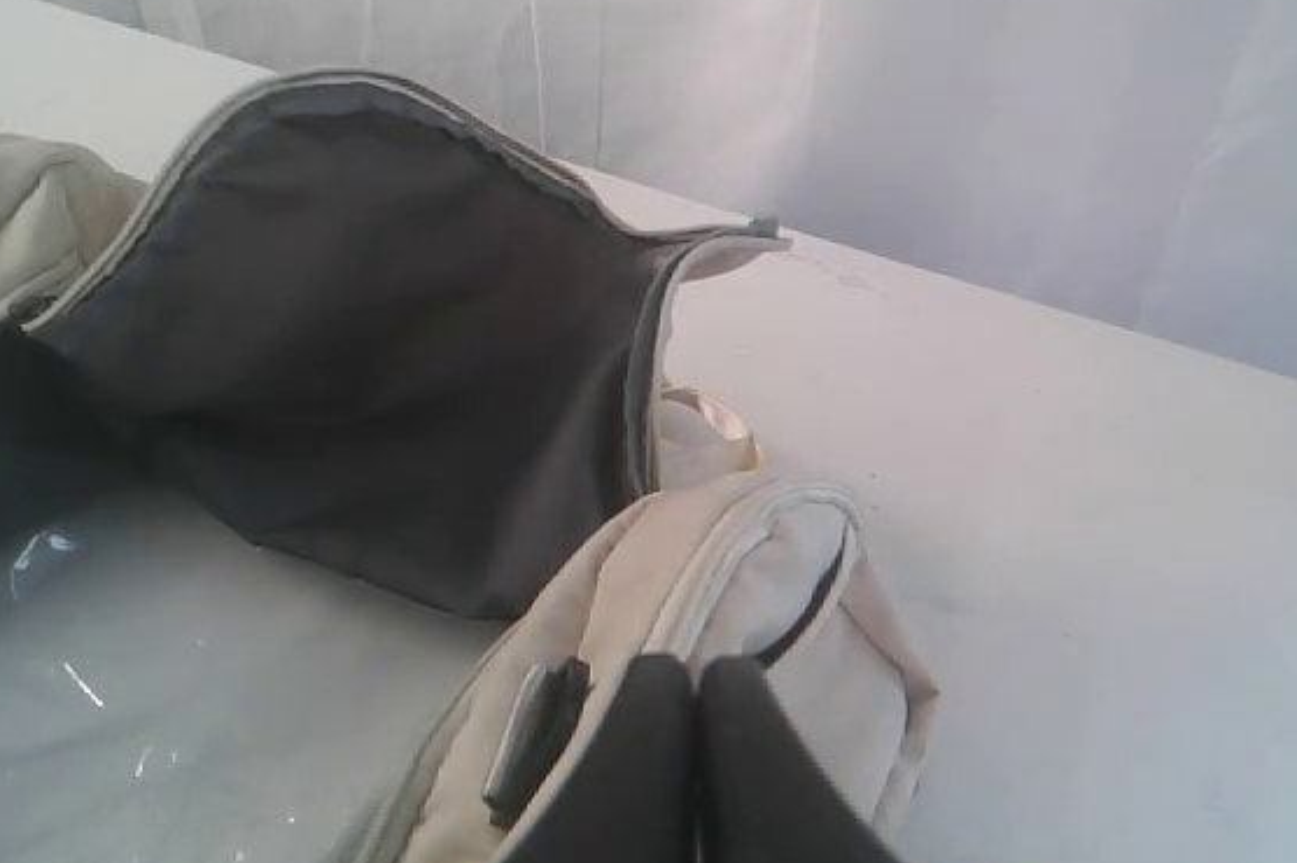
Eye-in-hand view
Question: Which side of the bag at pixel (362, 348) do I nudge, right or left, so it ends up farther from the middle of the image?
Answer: right

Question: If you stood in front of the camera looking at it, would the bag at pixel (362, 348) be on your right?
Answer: yes

